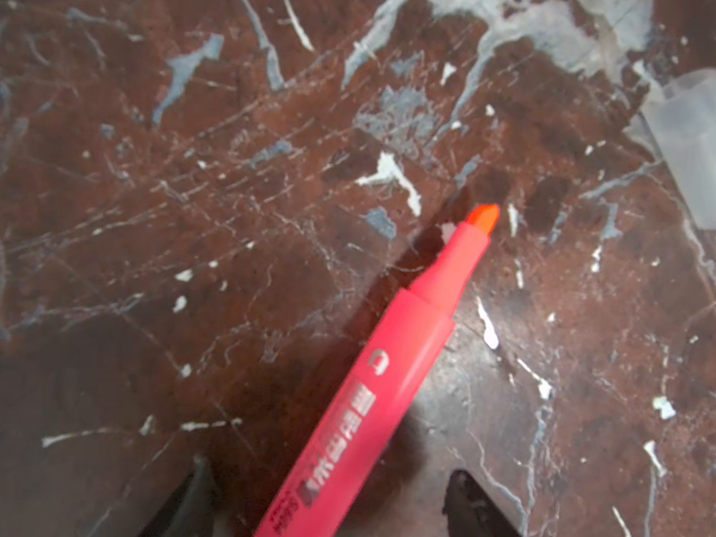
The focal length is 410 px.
- How far must the end effector travel sideways and vertically to aim directly at the pink-red pen located at column 379, row 365?
- Right: 0.5 in, up: 1.1 in.
- How far ahead, along the approach direction, is the pink-red pen located at column 379, row 365 from the gripper fingers?
- Approx. 0.4 in.
